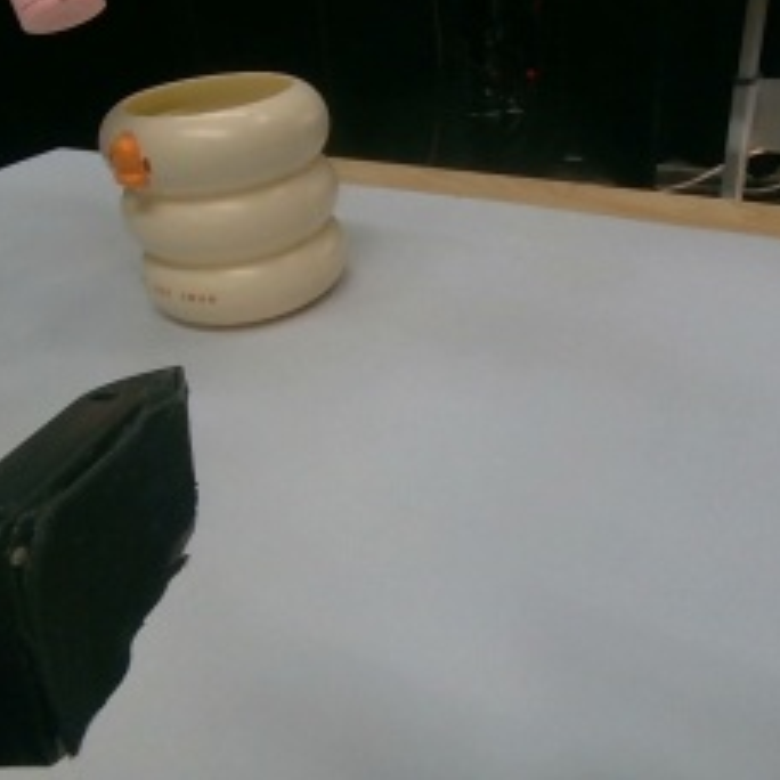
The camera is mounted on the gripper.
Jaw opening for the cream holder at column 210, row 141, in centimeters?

9.7 centimeters

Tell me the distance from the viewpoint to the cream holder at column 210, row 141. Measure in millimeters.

302 millimeters

